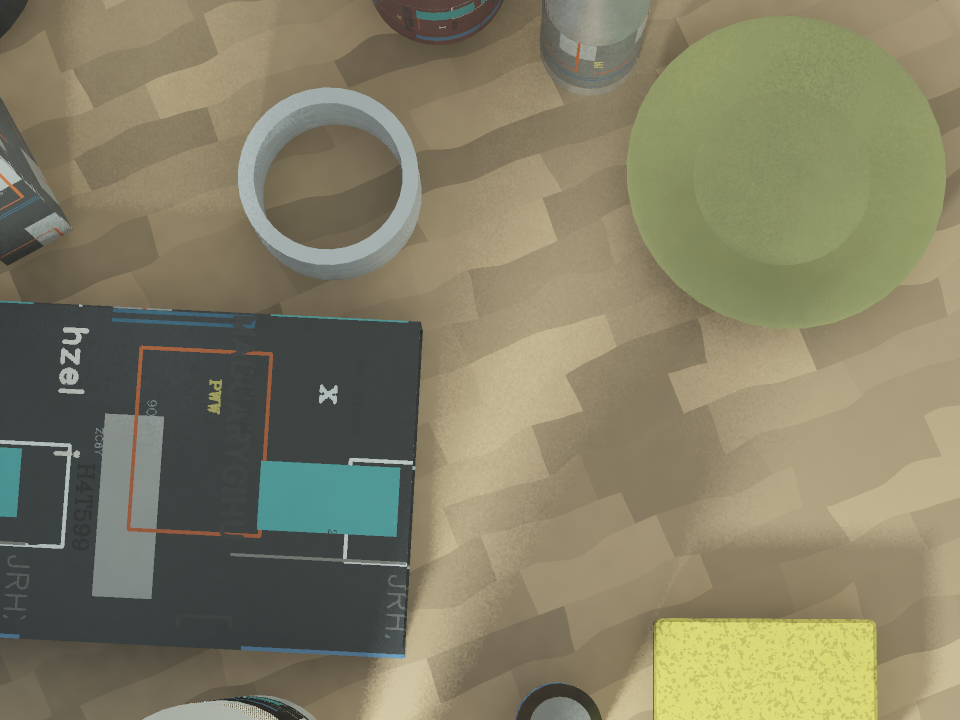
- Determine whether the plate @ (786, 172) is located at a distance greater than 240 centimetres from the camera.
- nope
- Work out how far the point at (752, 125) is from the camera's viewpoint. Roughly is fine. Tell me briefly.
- Approximately 121 centimetres.
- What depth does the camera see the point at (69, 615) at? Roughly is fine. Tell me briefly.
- Roughly 116 centimetres.
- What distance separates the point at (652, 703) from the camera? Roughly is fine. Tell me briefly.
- Roughly 118 centimetres from the viewpoint.
